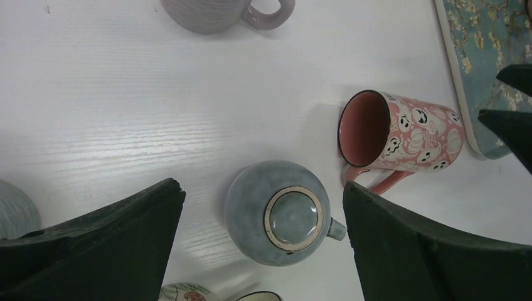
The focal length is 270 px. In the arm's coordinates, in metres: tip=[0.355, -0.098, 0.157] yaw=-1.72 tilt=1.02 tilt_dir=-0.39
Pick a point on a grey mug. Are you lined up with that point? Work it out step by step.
Grey mug: pixel (279, 213)
Where the gripper would land if lowered vertically: (216, 179)
Error right in the image ≈ 0.037 m
Error up in the image ≈ -0.027 m
Image right, in the arm's axes = (cos(yaw), sin(yaw)) = (cos(-1.72), sin(-1.72)) = (-0.149, -0.989)
Image up, in the arm's axes = (-sin(yaw), cos(yaw)) = (0.989, -0.149)
Move = error right · image right + error up · image up = 0.037 · (-0.149, -0.989) + (-0.027) · (0.989, -0.149) = (-0.032, -0.033) m
New position = tip + move = (0.355, -0.098) + (-0.032, -0.033) = (0.323, -0.131) m
Distance to move = √((-0.032)² + (-0.033)²) = 0.046 m
Lined up (within 0.02 m)? 0.046 ≥ 0.02, so no
